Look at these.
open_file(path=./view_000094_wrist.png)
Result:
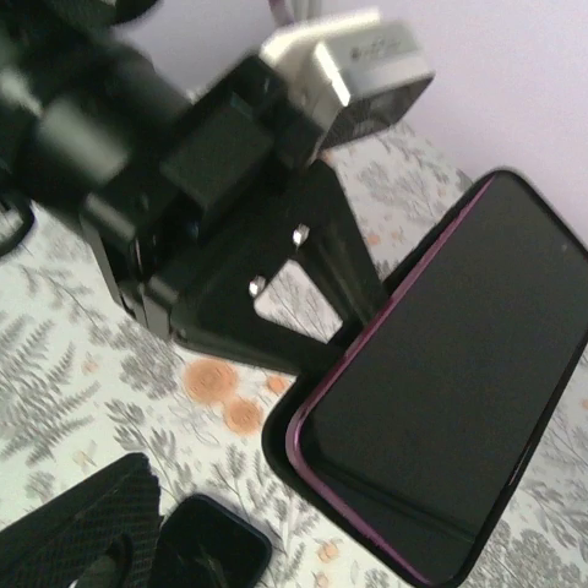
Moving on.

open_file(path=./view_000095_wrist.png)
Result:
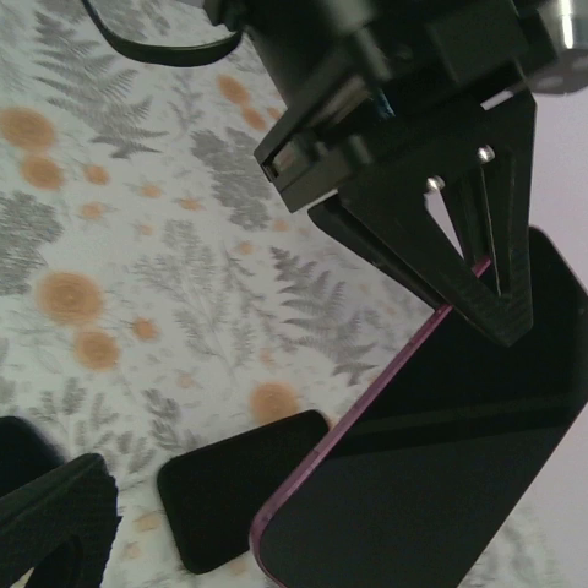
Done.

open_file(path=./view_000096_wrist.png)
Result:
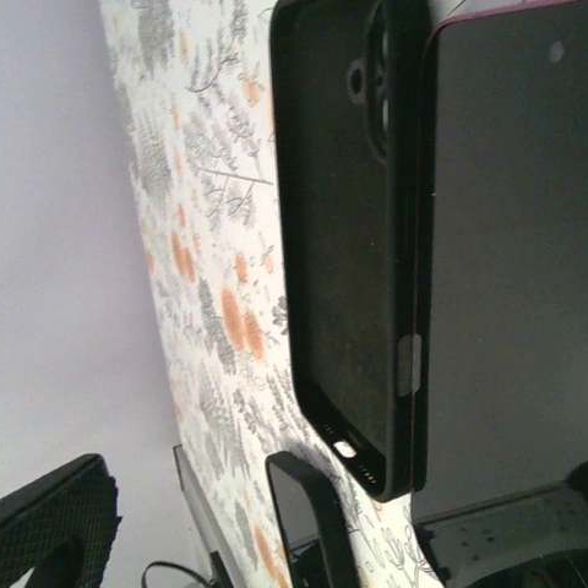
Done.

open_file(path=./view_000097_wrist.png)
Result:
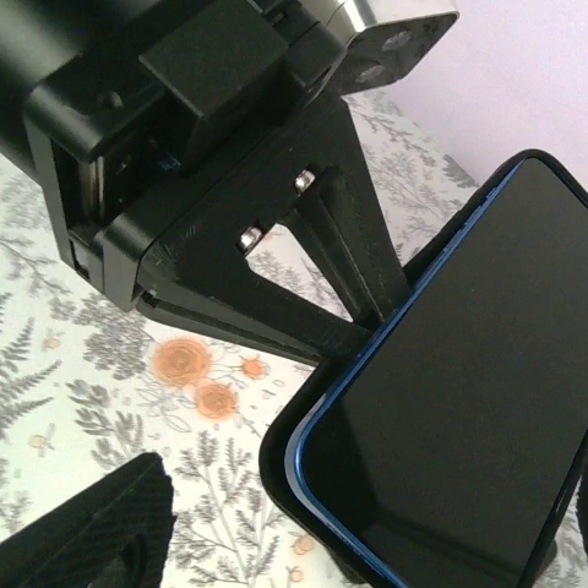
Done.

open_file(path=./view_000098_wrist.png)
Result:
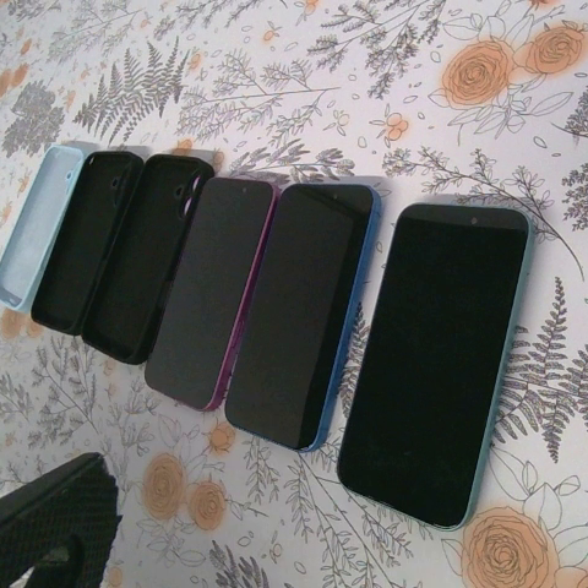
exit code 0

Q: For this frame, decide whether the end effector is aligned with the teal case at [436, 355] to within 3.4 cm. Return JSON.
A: {"result": false}
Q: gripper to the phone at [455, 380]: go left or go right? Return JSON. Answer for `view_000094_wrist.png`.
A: {"result": "right"}
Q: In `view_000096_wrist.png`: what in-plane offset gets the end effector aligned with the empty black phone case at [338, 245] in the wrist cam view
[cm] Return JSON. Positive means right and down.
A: {"right_cm": -1.5, "down_cm": -1.4}
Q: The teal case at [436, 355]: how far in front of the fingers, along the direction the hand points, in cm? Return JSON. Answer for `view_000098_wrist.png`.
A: {"result_cm": 13.9}
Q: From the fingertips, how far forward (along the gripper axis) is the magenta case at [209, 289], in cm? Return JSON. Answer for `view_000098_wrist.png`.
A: {"result_cm": 23.0}
